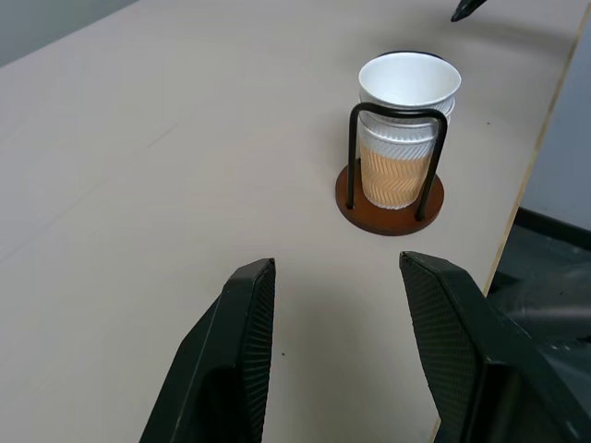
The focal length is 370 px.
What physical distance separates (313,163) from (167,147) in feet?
0.557

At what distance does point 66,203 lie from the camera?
373mm

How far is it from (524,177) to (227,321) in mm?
374

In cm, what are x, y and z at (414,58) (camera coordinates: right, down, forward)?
(8.9, -12.4, 27.2)

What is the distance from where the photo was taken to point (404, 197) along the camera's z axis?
1.024 feet

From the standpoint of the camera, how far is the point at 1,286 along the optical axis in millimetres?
318

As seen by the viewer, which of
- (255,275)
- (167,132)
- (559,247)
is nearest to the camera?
(255,275)

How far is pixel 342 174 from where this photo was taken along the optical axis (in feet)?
1.145

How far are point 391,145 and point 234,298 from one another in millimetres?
221

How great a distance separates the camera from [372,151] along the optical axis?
283 millimetres

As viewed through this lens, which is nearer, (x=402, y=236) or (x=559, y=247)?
(x=402, y=236)

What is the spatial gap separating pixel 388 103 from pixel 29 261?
341 mm

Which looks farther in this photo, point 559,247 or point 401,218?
point 559,247

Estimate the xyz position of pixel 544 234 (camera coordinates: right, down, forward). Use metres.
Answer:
(0.702, 0.033, 1.015)

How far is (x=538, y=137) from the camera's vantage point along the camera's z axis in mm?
384

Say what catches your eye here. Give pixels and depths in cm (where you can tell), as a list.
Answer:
- wire cup holder [369,219]
- paper cups [404,139]: 26.0 cm

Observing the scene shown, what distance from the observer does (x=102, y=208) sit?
365mm

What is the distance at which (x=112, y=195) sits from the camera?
375 millimetres
